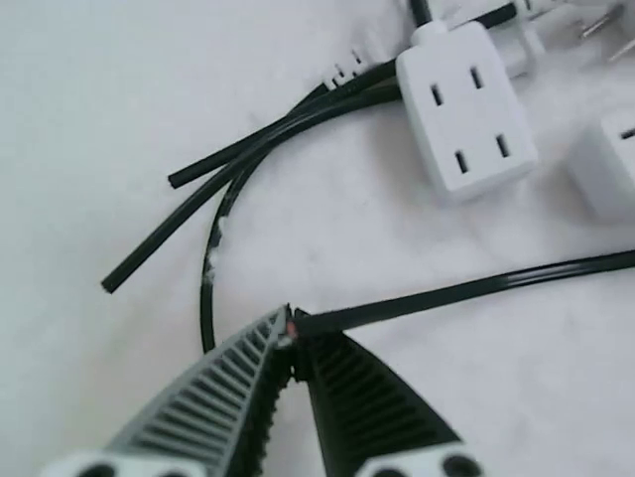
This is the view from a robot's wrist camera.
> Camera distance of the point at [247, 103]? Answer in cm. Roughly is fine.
17 centimetres
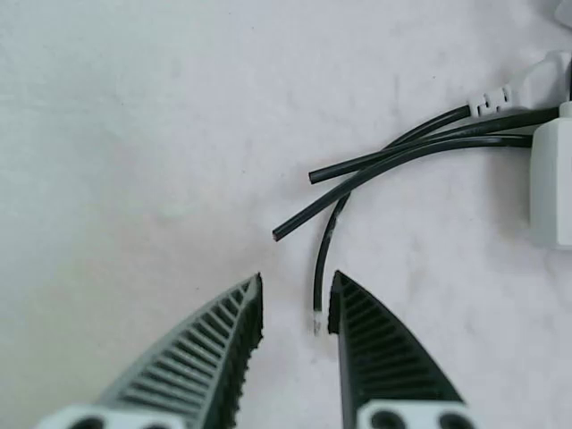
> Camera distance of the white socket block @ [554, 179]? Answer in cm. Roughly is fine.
15 centimetres
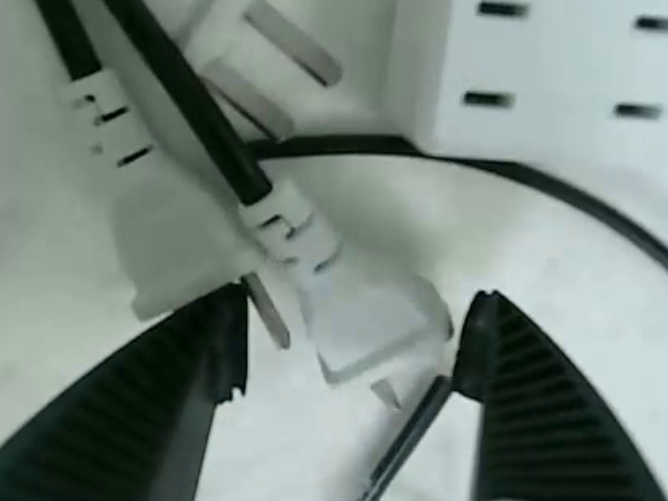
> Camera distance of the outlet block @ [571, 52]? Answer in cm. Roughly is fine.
11 centimetres
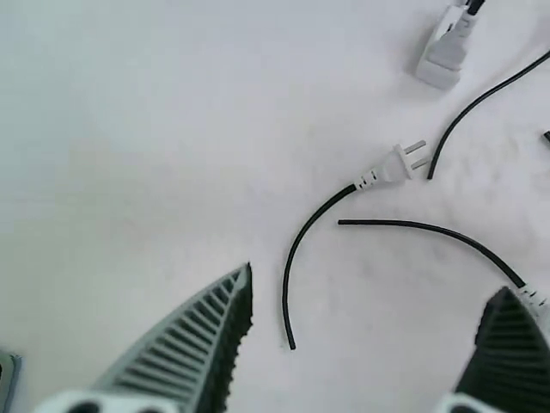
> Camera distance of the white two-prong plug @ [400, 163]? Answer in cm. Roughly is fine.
26 centimetres
